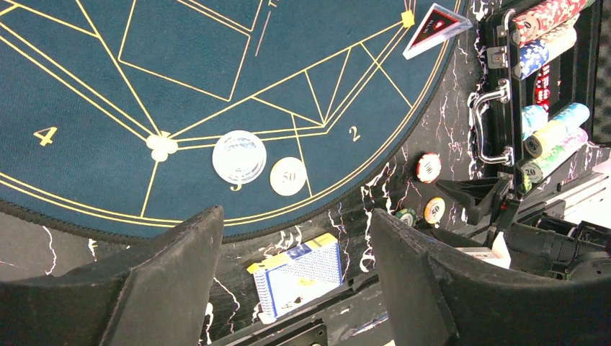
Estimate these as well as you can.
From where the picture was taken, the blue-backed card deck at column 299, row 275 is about 0.343m away.
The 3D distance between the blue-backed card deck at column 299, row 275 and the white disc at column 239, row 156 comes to 0.148m.
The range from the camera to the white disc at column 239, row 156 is 0.292m.
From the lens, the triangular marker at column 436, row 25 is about 0.346m away.
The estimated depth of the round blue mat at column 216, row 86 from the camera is 0.267m.
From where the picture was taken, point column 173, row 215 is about 0.277m away.
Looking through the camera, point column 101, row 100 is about 0.230m away.
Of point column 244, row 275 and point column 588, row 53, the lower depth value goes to point column 244, row 275.
